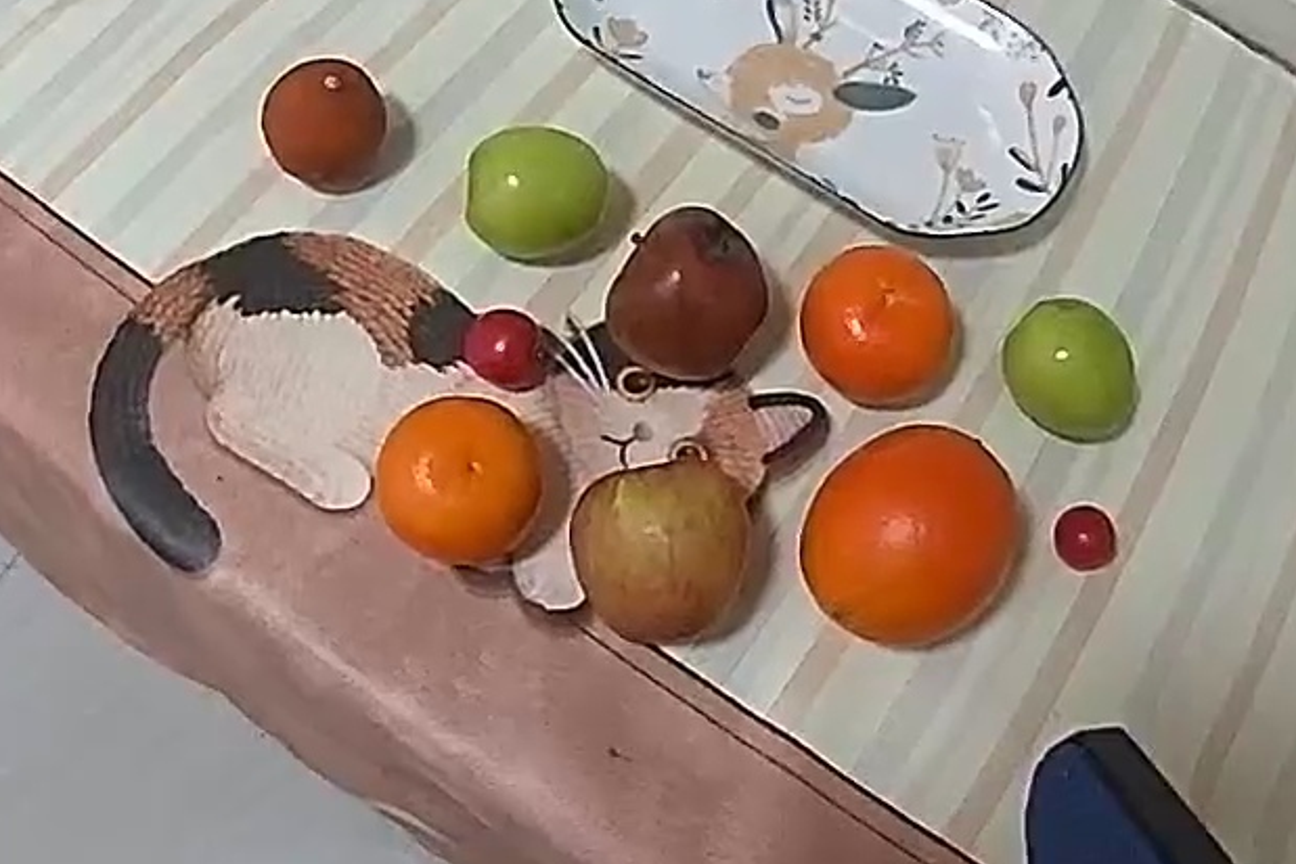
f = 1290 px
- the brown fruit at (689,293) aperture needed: 6.0cm
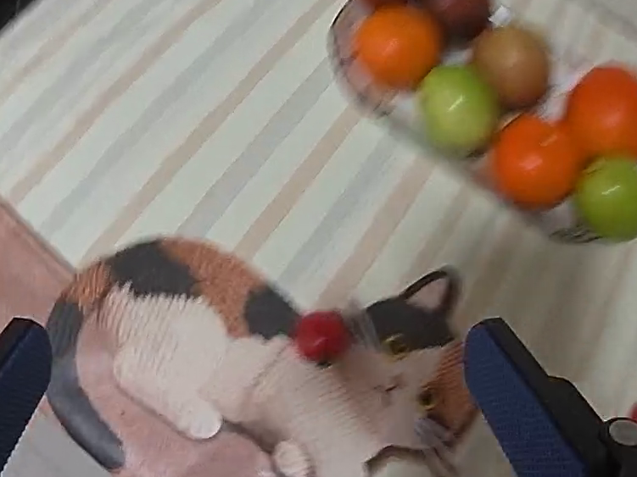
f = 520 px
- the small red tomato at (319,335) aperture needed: 3.3cm
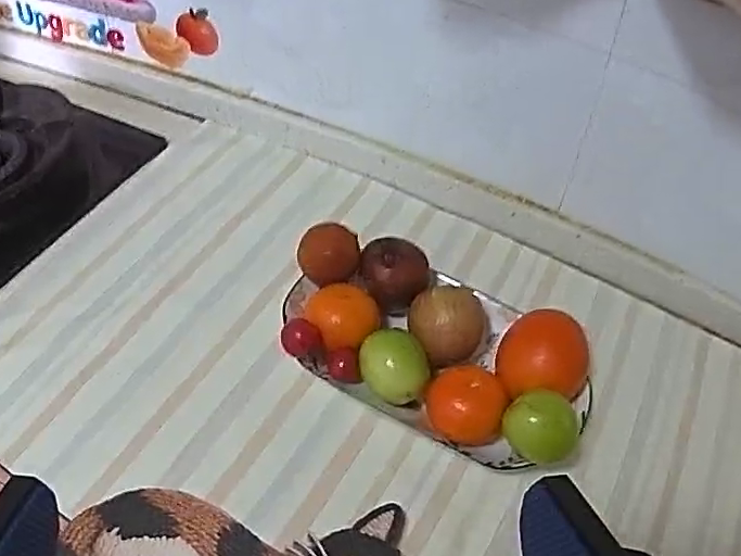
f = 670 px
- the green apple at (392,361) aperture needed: 6.0cm
